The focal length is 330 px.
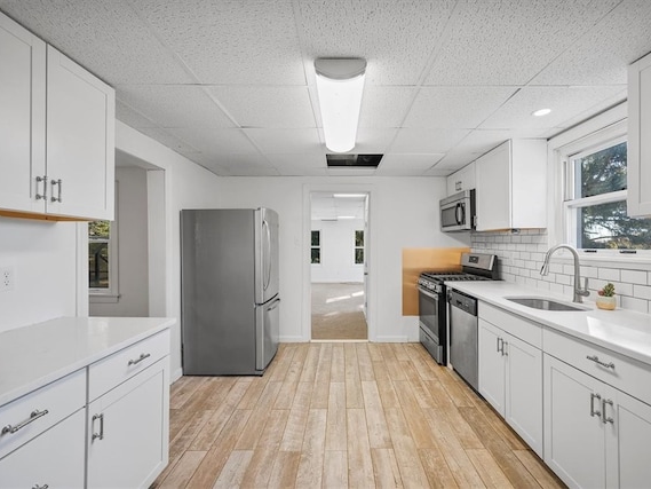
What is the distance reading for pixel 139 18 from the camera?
1348mm

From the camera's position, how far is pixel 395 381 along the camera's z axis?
10.1 feet

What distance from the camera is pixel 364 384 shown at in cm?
304

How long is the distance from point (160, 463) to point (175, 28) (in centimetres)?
212

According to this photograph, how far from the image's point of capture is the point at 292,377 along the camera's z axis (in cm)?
325

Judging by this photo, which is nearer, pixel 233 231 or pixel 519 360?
pixel 519 360

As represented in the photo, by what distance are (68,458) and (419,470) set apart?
1698mm

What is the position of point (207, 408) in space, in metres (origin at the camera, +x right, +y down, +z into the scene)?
(-0.94, 1.32, 2.67)

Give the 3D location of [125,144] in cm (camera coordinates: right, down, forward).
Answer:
(-151, -75, 254)

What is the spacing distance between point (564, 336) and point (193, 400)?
277 centimetres

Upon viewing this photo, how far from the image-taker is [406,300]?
432cm

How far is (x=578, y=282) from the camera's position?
7.32 ft

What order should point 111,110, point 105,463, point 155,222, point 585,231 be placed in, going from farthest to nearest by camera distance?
1. point 155,222
2. point 585,231
3. point 111,110
4. point 105,463

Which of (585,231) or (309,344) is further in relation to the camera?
(309,344)

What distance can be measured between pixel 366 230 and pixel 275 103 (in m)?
2.66

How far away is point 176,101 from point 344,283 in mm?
9097

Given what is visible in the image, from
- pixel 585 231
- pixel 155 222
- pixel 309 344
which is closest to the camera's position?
pixel 585 231

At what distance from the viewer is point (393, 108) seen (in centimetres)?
216

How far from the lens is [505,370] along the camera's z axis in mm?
2258

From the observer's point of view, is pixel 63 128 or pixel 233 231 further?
pixel 233 231

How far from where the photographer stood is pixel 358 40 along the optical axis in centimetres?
142

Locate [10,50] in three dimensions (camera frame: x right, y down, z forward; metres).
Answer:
(-1.25, -0.77, 1.36)

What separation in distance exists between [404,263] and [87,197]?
3.52 m
